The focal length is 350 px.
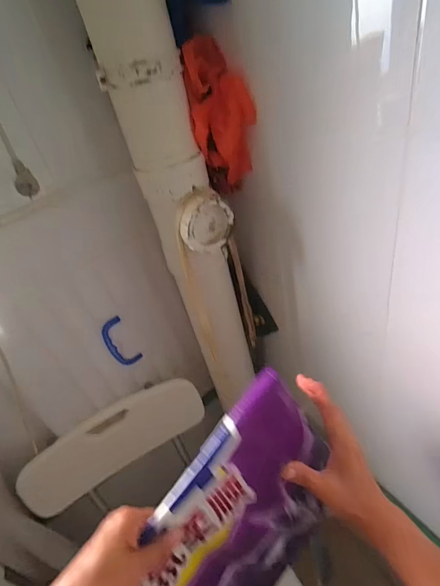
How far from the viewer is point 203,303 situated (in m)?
0.678

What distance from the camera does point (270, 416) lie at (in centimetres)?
33.8

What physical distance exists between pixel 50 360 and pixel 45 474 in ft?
0.859

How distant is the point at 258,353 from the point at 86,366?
417mm

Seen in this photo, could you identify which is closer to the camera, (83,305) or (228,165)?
(228,165)

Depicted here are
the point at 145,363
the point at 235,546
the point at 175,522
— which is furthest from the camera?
the point at 145,363

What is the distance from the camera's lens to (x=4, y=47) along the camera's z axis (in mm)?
503

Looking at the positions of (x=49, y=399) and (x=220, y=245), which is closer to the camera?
(x=220, y=245)

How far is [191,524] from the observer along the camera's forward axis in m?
0.331

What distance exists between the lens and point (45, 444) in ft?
2.431

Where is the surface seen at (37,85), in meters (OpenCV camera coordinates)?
(-0.286, -0.327, 0.552)

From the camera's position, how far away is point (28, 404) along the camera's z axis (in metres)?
0.708

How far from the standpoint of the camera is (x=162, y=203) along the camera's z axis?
0.571 m

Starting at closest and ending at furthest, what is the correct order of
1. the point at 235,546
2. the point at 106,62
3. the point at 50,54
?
the point at 235,546 < the point at 106,62 < the point at 50,54

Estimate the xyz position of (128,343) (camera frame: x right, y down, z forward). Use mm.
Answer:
(-204, 113, 780)

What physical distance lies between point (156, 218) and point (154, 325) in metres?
0.292

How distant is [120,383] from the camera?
797 mm

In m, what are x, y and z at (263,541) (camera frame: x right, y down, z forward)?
(0.046, 0.266, 0.375)

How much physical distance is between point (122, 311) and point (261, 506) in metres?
0.502

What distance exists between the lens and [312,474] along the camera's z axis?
0.338 metres

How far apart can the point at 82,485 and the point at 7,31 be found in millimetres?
871

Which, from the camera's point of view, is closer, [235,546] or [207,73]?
[235,546]

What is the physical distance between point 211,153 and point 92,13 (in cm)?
22.9
